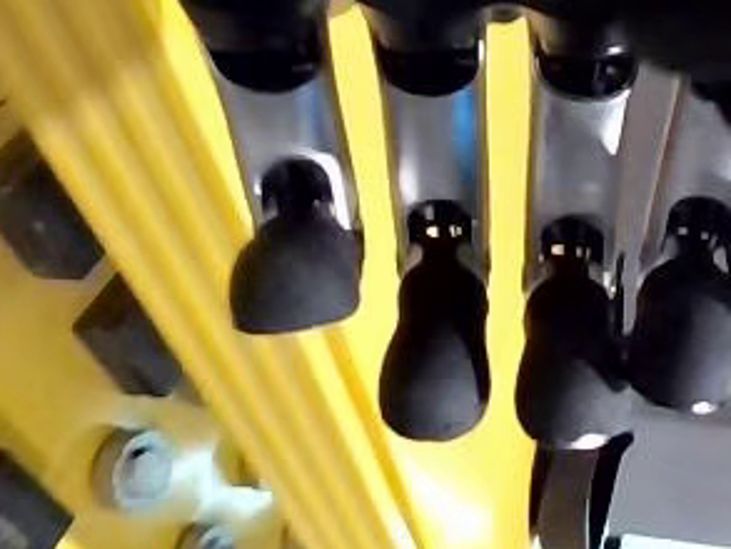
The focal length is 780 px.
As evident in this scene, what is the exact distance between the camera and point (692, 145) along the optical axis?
104 millimetres

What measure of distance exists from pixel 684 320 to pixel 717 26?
5.3 cm

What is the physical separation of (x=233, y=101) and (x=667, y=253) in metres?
0.065

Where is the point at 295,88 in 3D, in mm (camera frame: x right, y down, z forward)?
(-9, -25, 115)

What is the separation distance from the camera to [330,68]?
0.385 feet

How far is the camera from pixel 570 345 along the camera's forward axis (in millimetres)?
110

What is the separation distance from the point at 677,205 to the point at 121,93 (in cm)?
13.4

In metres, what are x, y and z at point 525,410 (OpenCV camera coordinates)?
(0.023, 0.020, 0.112)

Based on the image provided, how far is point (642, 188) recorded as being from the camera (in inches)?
4.72

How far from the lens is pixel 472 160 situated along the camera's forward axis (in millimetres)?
123

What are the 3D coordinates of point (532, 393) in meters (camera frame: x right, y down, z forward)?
(0.024, 0.017, 0.111)

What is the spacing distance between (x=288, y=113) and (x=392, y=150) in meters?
0.016

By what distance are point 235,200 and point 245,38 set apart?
9.9cm

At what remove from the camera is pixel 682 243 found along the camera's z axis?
108 mm

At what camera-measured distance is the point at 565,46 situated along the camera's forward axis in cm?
10.0

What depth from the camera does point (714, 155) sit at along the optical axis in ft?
0.340

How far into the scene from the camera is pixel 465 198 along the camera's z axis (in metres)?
0.126
